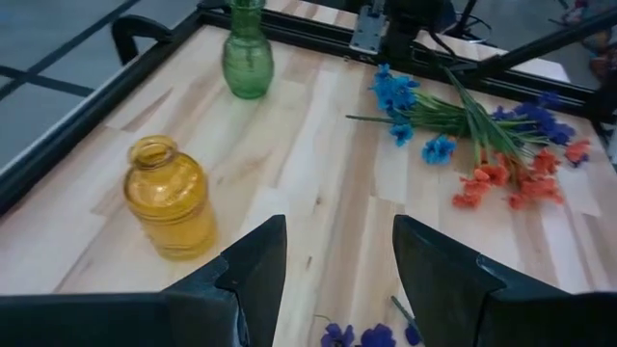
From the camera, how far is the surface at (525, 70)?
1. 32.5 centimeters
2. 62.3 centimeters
2
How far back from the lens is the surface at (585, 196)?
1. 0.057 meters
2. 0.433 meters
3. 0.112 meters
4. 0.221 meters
2
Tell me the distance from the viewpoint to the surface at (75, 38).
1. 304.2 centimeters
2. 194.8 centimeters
2
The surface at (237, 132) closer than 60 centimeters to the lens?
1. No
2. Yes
2
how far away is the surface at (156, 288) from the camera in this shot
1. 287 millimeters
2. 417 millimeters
1
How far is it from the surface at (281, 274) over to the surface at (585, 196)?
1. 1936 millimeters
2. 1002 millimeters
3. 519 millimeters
3
